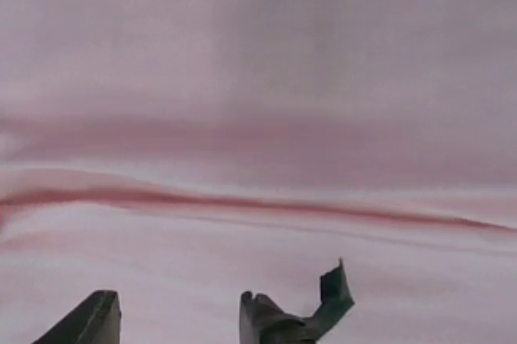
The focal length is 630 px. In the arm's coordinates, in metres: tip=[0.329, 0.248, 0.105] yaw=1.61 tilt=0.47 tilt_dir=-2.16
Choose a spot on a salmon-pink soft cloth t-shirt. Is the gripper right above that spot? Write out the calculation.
Salmon-pink soft cloth t-shirt: pixel (181, 86)
Spot straight below the gripper: (273, 158)
Error right in the image ≈ -0.033 m
Error up in the image ≈ 0.019 m
Image right, in the arm's axes = (cos(yaw), sin(yaw)) = (cos(1.61), sin(1.61)) = (-0.039, 0.999)
Image up, in the arm's axes = (-sin(yaw), cos(yaw)) = (-0.999, -0.039)
Move = error right * image right + error up * image up = -0.033 * (-0.039, 0.999) + 0.019 * (-0.999, -0.039) = (-0.018, -0.034) m
Goal = tip + move = (0.329, 0.248) + (-0.018, -0.034) = (0.311, 0.214) m
Distance to move = sqrt((-0.018)^2 + (-0.034)^2) = 0.038 m
Lined up (within 0.02 m)? 0.038 >= 0.02, so no
